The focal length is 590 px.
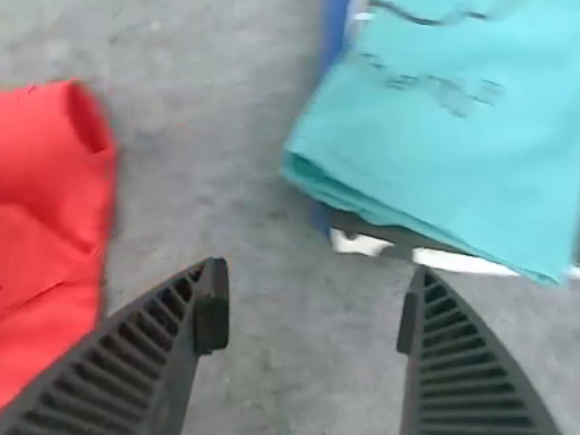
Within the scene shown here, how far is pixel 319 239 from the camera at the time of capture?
324mm

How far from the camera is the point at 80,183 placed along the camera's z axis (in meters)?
0.281

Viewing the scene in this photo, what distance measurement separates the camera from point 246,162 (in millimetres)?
324

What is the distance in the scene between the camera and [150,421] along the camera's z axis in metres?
0.089

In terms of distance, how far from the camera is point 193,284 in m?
0.124

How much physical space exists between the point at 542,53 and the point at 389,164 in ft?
0.334

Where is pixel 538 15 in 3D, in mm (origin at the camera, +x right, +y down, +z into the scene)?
(127, -103, 302)

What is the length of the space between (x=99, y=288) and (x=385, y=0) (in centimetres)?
20.4

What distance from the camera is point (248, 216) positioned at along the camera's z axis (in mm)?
319

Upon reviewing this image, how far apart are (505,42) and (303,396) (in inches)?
8.11

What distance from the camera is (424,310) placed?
11.6 centimetres

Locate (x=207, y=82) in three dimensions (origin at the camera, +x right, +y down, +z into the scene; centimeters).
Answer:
(-4.6, -7.6, 32.9)

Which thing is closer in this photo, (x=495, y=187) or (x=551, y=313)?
(x=495, y=187)

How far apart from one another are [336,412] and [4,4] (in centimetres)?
28.1

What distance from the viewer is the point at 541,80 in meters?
0.297

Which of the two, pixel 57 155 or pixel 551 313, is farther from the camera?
pixel 551 313

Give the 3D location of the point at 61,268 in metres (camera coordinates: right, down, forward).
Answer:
(-0.111, 0.025, 0.287)

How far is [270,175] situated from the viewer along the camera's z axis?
32.6 cm

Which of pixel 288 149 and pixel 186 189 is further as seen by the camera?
pixel 186 189

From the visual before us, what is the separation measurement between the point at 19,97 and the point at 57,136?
0.028 m

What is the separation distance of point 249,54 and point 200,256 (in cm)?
12.0
